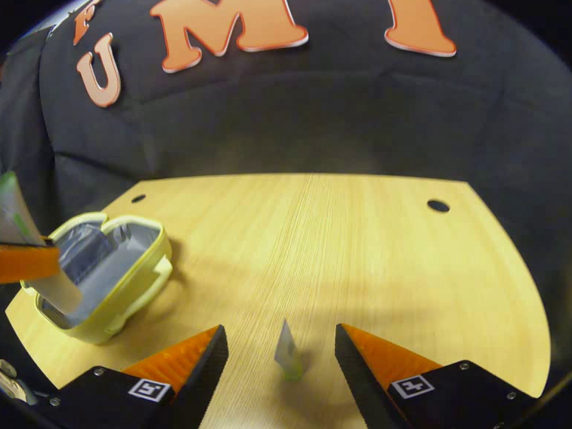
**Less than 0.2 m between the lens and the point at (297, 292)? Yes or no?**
No

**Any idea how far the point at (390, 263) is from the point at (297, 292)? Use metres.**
0.154 m

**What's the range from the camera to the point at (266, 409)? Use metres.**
0.167 m

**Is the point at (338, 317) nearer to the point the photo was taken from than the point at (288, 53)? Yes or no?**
Yes

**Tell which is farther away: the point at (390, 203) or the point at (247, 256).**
The point at (390, 203)

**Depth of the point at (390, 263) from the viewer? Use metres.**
0.337 m

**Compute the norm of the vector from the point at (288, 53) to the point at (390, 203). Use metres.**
0.428 m

